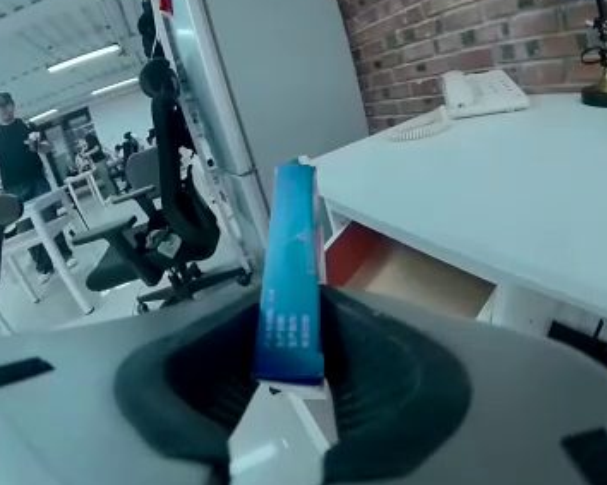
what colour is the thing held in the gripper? It is mostly blue.
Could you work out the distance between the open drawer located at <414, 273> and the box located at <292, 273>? The distance is about 15.7 inches.
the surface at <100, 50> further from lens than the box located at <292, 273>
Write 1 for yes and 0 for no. 1
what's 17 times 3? 51
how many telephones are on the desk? There is one telephone on the desk.
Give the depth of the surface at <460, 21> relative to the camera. Its depth is about 17.7 inches.
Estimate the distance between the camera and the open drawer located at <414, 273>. Somewhere near 17.8 inches.
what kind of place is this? It looks like an open office or lab with desks and chairs.
